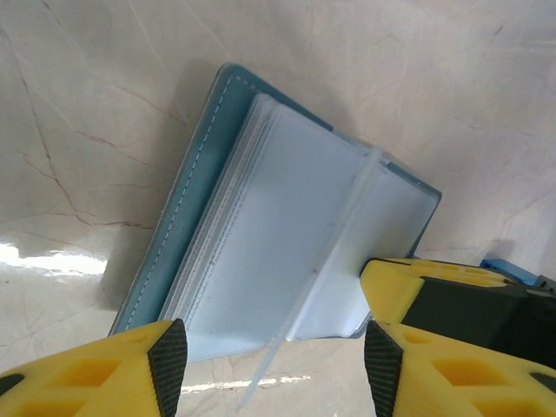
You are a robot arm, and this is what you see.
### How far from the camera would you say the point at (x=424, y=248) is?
About 22 centimetres

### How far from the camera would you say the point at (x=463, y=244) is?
About 25 centimetres

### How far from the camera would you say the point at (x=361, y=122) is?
About 15 centimetres

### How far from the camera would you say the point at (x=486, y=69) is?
About 18 centimetres

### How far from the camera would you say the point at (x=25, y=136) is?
About 9 centimetres

